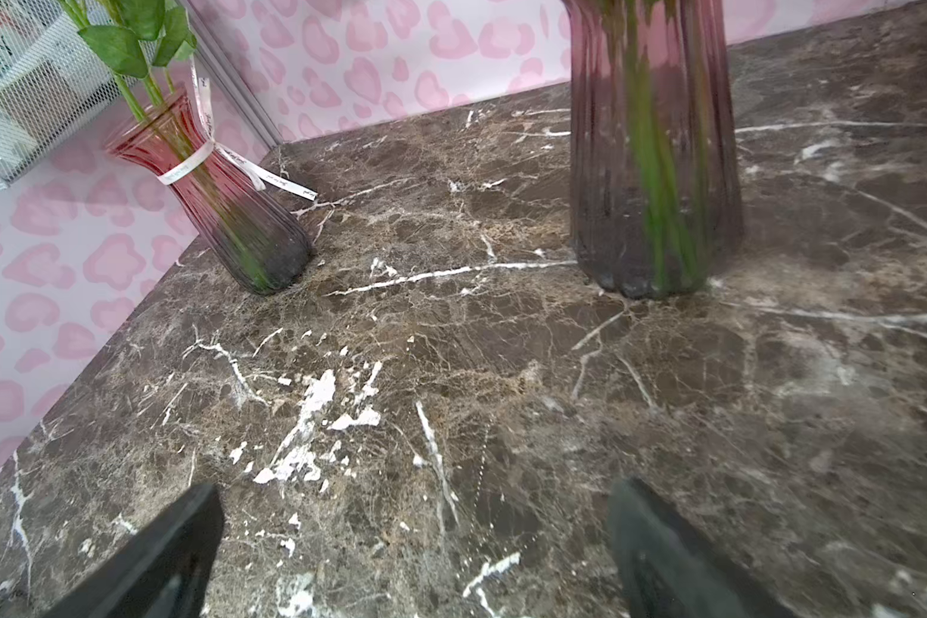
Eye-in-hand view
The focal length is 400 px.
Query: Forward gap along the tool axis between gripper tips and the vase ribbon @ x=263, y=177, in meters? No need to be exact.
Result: 0.39 m
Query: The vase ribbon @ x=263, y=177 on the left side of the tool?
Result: Yes
